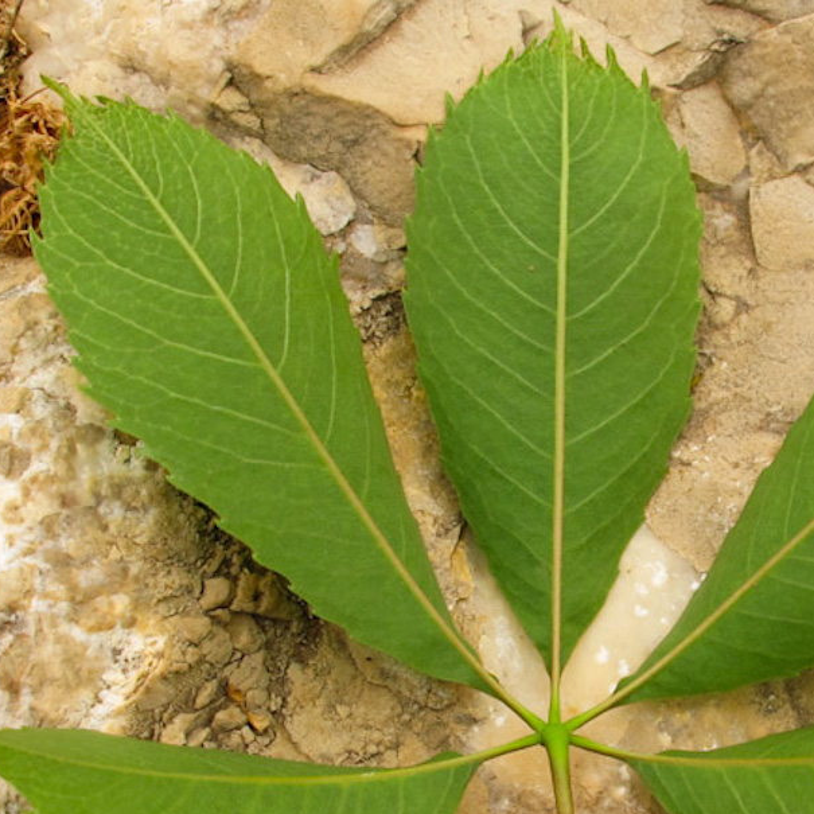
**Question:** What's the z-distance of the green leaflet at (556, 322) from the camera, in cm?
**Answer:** 33.7 cm

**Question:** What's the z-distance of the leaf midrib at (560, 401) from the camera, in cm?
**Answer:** 33.8 cm

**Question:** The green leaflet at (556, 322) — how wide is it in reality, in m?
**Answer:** 0.046 m

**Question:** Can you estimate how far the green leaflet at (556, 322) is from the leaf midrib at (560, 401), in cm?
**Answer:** 1.3 cm

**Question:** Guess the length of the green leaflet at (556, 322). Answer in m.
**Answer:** 0.102 m

